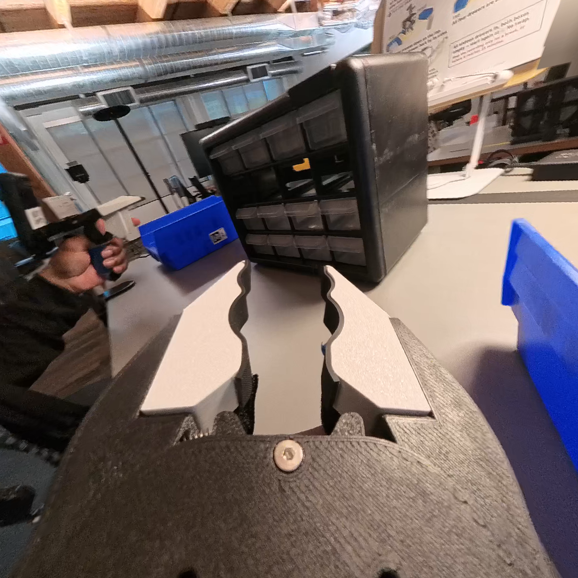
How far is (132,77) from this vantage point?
13.789ft

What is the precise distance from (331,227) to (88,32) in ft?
17.342

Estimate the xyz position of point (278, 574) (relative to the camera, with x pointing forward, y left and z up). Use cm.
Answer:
(3.7, 0.2, -4.4)

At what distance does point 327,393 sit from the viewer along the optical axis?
7.8cm

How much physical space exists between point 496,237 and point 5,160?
10.928 feet

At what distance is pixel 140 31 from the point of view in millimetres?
3541

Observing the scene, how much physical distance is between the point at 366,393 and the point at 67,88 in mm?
6087

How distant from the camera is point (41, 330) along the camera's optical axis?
41.1 centimetres

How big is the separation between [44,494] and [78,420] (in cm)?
21.1

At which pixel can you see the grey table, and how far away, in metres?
[453,265], 0.284 metres

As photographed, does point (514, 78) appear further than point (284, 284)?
Yes

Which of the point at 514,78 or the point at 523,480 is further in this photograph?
the point at 514,78

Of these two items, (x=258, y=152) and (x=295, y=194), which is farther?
(x=295, y=194)

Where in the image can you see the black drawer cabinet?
(312, 194)

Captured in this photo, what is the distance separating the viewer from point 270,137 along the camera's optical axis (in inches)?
11.20

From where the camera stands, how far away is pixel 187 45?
4.056 m

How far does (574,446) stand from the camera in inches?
4.71

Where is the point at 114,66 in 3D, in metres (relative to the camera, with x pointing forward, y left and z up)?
(3.965, 2.858, 3.640)

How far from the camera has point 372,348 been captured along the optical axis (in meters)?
0.081
